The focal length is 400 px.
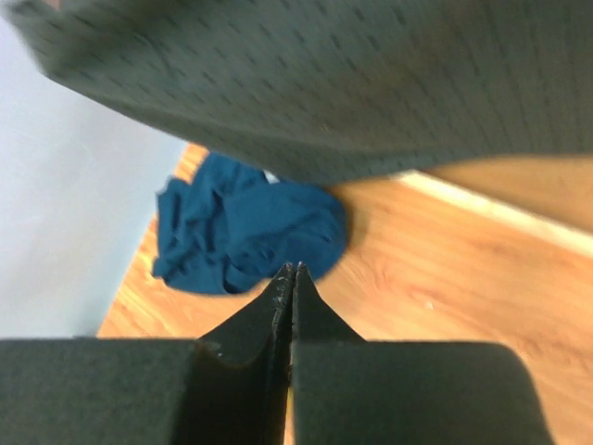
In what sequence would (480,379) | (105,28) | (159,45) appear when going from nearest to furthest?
1. (480,379)
2. (105,28)
3. (159,45)

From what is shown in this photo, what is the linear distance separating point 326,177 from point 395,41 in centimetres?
30.4

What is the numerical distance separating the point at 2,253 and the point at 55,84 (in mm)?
307

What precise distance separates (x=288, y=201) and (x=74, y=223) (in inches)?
18.62

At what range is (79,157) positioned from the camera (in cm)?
74.3

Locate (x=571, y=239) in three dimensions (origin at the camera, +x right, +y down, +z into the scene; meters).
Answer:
(0.255, 0.016, 0.358)

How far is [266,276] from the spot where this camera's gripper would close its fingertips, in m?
0.44

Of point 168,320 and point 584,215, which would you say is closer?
point 584,215

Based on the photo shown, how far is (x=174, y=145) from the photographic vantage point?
0.87 meters

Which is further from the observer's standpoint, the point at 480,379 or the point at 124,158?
the point at 124,158

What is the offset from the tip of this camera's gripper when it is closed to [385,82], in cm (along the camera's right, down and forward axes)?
(6.5, -12.0, 13.4)

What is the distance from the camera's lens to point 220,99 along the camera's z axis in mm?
300

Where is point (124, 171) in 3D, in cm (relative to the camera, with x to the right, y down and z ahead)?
(-34.5, -10.4, 81.0)

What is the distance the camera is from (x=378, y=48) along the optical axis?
0.772 ft

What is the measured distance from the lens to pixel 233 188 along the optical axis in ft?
2.17

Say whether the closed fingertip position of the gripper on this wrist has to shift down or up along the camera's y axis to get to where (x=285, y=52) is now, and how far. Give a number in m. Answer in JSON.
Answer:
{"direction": "up", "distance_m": 0.127}

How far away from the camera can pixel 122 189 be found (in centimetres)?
81.8

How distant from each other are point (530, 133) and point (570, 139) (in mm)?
33

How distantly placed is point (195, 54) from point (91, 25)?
0.07 meters

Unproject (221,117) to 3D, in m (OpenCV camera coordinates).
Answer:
(-0.063, -0.089, 0.340)

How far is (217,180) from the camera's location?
674 millimetres

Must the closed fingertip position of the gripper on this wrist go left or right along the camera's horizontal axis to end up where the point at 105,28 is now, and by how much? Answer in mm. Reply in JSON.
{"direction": "left", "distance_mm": 121}

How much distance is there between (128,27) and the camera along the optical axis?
0.843 ft

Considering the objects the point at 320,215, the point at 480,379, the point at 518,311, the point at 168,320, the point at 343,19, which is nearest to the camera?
the point at 480,379

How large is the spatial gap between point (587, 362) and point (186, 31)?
442 millimetres

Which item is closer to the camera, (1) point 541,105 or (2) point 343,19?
(2) point 343,19

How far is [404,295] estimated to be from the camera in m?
0.48
